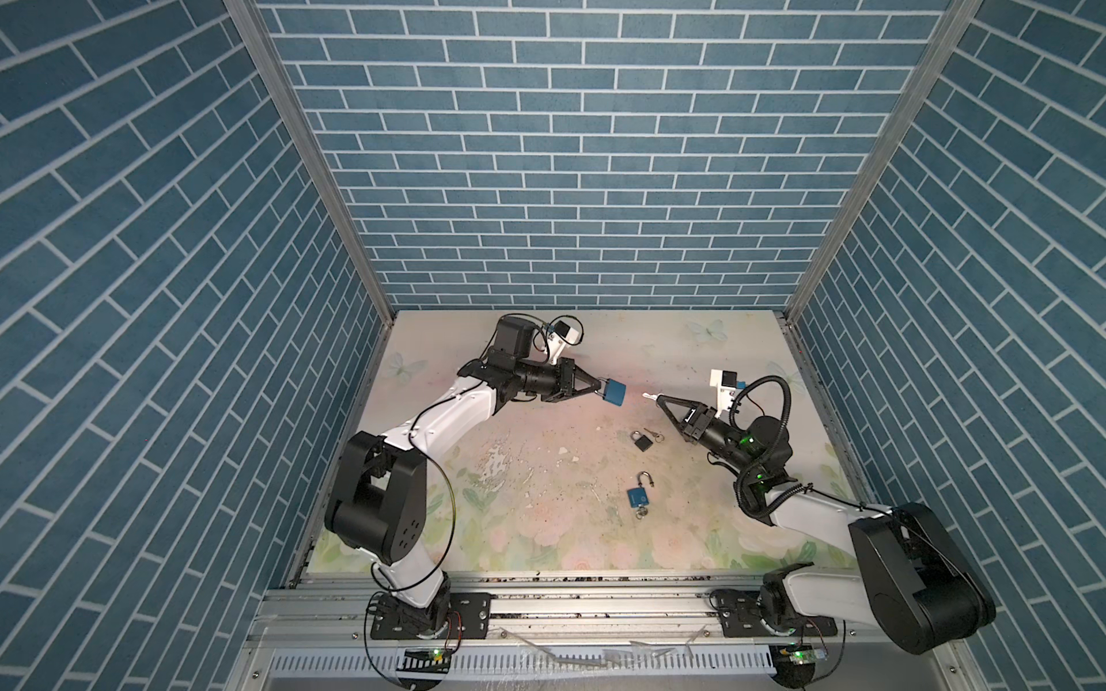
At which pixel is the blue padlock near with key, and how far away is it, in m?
(637, 497), 0.883 m
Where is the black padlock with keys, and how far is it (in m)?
(643, 441), 0.976 m
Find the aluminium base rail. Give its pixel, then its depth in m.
(550, 632), 0.746 m
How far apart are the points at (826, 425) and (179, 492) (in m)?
1.259
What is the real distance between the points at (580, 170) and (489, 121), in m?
0.211
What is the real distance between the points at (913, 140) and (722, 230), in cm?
39.0
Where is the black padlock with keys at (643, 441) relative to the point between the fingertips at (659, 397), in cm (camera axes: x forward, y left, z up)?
17.8, 0.0, -12.1
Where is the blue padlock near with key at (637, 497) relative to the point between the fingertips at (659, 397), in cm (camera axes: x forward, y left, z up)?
8.5, 2.7, -21.7
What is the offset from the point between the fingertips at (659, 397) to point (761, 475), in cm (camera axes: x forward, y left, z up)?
-11.7, -14.2, -11.2
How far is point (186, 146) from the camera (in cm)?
61.4
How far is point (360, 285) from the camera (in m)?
1.140
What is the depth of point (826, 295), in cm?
112.3
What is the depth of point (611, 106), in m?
0.836
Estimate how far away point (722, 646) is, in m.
0.731
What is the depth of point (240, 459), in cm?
71.7
